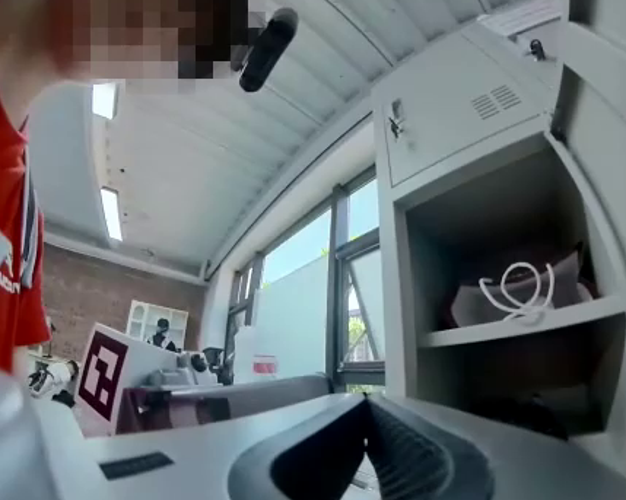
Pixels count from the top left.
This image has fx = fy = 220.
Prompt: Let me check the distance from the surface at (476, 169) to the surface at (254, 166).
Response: Around 2.32 meters

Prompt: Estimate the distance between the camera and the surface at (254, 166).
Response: Around 2.28 meters

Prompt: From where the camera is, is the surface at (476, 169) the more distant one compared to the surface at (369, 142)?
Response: No

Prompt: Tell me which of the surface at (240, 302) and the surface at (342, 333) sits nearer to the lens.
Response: The surface at (342, 333)

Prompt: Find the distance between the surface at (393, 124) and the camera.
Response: Around 0.37 meters

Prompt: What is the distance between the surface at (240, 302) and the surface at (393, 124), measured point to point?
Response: Around 3.30 meters

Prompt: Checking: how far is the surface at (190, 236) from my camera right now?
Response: Around 3.51 meters

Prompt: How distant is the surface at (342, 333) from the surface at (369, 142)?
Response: Around 1.36 meters

